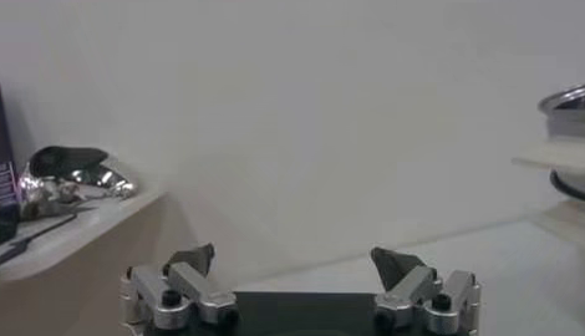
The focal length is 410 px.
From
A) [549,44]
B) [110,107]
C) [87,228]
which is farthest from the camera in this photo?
[110,107]

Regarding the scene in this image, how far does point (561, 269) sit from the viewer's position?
1.695ft

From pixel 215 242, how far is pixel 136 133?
238 millimetres

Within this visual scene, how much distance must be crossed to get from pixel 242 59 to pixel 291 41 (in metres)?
0.088

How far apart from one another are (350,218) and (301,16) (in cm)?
34.6

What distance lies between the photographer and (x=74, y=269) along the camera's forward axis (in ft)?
2.502

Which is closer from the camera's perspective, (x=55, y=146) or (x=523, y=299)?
(x=523, y=299)

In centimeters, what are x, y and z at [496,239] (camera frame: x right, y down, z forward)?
(31.5, 11.0, 64.6)

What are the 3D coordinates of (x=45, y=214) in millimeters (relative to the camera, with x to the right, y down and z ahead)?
(-408, 77, 661)

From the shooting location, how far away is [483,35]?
25.33 inches

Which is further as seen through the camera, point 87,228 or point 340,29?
point 340,29

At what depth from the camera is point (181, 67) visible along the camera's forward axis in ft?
2.247

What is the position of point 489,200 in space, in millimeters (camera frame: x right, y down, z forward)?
(325, 54, 686)

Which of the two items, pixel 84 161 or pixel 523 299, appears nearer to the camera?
pixel 523 299

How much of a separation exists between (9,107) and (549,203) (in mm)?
945

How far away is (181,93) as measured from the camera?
69.2cm

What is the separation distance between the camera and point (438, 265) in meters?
0.613

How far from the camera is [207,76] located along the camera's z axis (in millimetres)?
685

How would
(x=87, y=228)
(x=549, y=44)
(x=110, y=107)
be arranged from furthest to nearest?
(x=110, y=107)
(x=549, y=44)
(x=87, y=228)

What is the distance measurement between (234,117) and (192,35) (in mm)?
154

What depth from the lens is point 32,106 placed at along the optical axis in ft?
2.333

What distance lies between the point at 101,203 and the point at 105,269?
19.0 centimetres

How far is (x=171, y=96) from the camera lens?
0.694 metres
